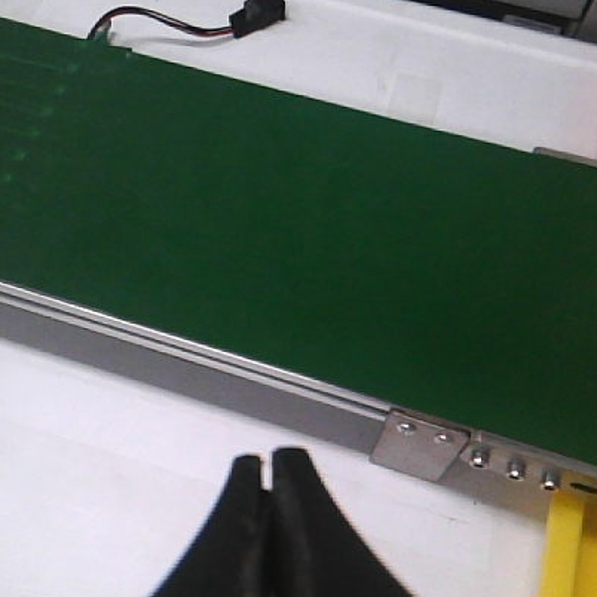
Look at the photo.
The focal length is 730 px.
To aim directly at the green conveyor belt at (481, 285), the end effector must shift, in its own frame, down.
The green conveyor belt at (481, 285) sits 0.33 m from the camera.
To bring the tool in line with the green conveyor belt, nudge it right.
